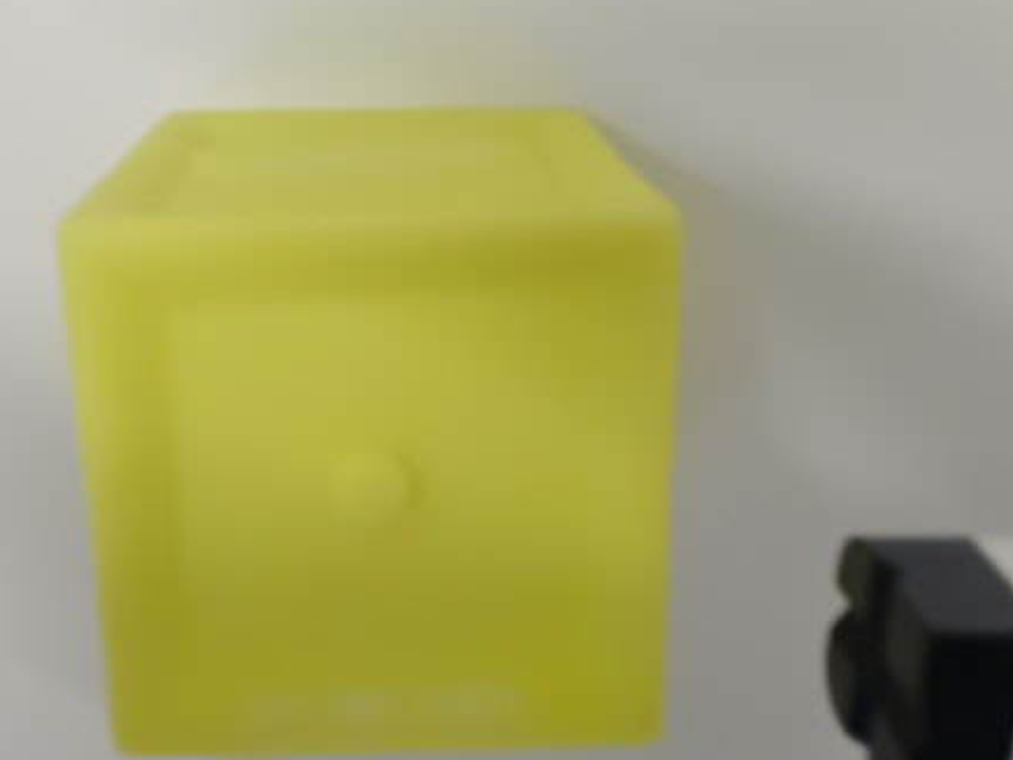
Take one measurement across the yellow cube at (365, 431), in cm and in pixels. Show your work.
Physical size ≈ 5.2 cm
Edges: (82, 435), (670, 427)
Size in the image = √((670 − 82)² + (435 − 427)²) = 588 px
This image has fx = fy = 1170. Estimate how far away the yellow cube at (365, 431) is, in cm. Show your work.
Depth = focal length × physical size ÷ size in the image = 1170 × 5.2 ÷ 588 = 10.3 cm
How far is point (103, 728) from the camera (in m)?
0.17
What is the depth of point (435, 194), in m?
0.11
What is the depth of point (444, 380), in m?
0.10
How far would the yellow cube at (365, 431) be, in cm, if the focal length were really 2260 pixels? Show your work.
Depth = focal length × physical size ÷ size in the image = 2260 × 5.2 ÷ 588 = 20.0 cm
